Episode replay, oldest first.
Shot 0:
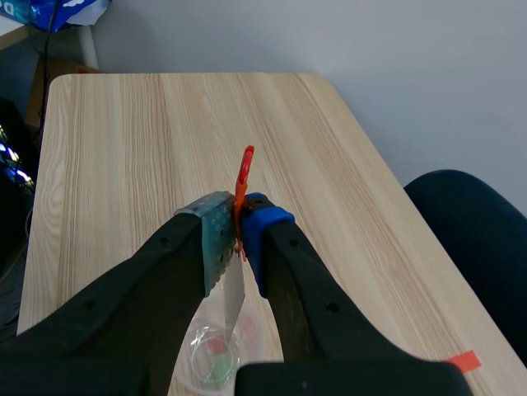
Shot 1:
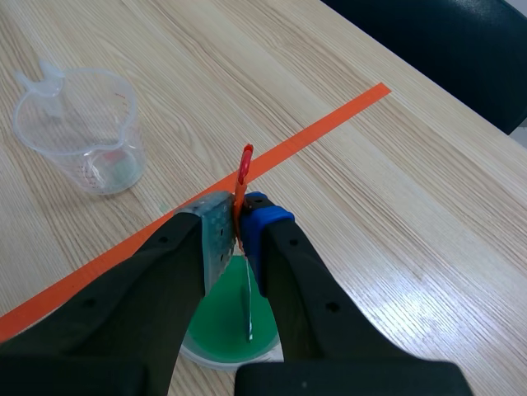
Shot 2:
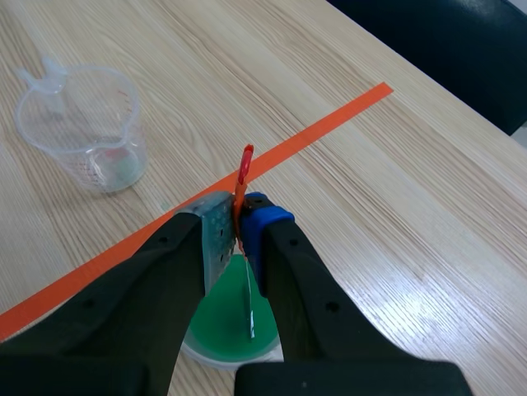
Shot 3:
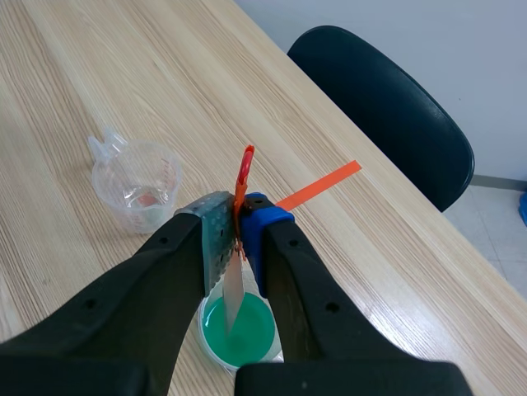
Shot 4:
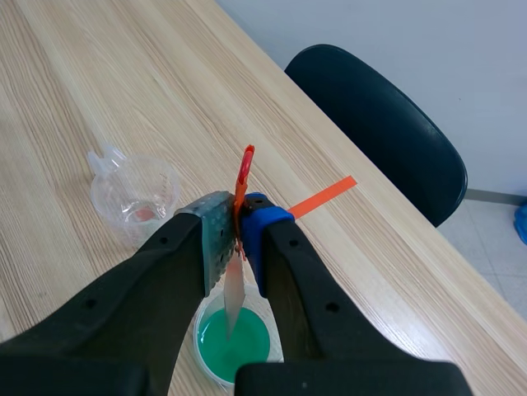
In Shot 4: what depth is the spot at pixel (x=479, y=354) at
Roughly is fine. about 44 centimetres
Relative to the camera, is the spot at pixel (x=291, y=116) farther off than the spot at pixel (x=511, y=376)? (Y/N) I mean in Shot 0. Y
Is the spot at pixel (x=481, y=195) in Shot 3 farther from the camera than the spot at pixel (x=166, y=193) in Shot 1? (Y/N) Y
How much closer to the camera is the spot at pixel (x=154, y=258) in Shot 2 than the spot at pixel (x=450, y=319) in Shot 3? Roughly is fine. 36 centimetres
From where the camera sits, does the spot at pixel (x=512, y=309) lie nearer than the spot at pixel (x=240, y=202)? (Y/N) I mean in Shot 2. N
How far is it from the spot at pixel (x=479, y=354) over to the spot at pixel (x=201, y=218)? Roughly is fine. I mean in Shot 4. about 50 centimetres
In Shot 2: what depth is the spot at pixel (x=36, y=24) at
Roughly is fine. about 42 centimetres
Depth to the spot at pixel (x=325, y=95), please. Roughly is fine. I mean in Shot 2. about 40 centimetres
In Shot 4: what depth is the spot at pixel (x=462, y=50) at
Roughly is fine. about 92 centimetres
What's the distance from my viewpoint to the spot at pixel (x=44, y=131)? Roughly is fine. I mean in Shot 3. about 45 centimetres
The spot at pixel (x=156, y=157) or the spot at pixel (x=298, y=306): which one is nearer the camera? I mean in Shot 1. the spot at pixel (x=298, y=306)
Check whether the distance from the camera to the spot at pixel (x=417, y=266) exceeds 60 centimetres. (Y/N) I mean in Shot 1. N
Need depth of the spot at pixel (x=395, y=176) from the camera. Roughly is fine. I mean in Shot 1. about 35 centimetres
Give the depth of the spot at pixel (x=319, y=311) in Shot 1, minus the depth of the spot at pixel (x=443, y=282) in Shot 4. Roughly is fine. -42 centimetres
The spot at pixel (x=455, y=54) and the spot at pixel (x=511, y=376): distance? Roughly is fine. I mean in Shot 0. about 58 centimetres
